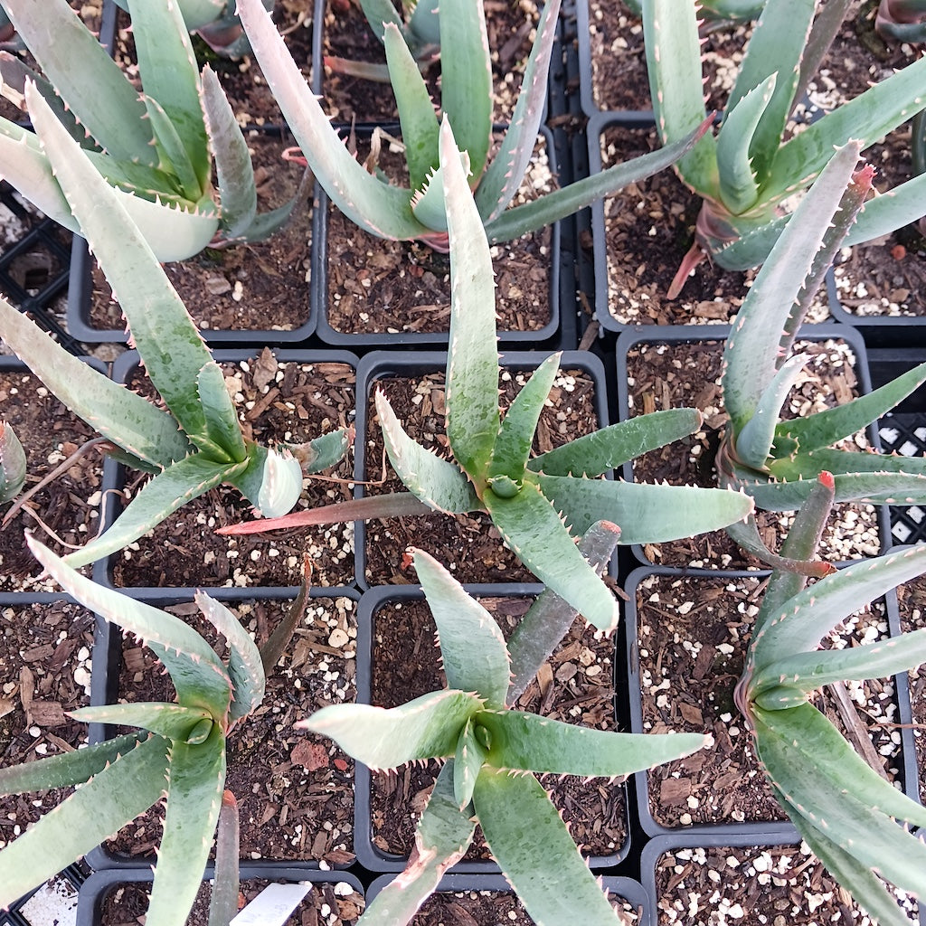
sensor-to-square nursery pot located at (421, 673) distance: 0.410 m
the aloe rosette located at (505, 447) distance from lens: 0.354 m
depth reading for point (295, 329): 0.436 m
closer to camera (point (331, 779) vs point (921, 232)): point (331, 779)
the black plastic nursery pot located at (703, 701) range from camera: 0.413 m
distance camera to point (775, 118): 0.401 m
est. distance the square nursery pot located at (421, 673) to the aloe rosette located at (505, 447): 0.105 m
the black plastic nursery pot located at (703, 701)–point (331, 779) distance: 0.141 m
